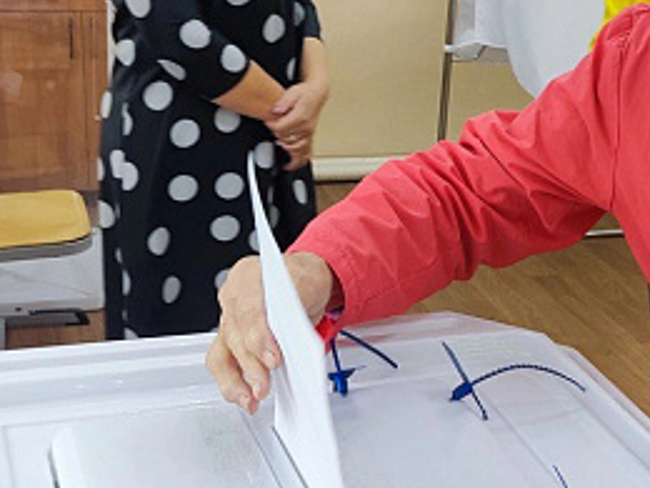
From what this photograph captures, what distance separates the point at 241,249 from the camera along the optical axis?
216cm

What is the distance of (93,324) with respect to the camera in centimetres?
329

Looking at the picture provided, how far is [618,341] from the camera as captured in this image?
10.8 ft

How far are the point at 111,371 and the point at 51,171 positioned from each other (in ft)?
7.30

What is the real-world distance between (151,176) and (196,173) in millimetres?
70

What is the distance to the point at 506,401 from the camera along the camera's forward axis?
3.14 ft

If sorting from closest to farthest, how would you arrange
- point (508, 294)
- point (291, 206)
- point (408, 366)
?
point (408, 366) < point (291, 206) < point (508, 294)

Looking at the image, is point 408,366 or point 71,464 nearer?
point 71,464

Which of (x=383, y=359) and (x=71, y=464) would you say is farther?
(x=383, y=359)

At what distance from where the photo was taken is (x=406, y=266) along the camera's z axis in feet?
3.28

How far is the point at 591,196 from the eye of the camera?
40.9 inches

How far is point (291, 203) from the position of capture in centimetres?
223

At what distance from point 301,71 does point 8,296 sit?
139cm

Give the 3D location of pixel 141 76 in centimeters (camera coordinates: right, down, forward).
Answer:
(-28, -26, 206)

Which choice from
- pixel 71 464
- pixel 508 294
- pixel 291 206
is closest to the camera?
pixel 71 464

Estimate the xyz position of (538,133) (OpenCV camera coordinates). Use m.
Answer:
(0.18, -0.09, 1.03)

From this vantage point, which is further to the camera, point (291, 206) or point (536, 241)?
point (291, 206)

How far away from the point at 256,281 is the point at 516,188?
25cm

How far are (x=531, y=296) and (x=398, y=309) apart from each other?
262cm

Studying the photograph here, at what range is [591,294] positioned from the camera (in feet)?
11.8

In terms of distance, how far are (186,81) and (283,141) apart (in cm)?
21

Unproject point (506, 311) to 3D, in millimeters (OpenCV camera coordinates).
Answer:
(498, 187, 3470)

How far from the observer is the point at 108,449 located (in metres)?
0.85
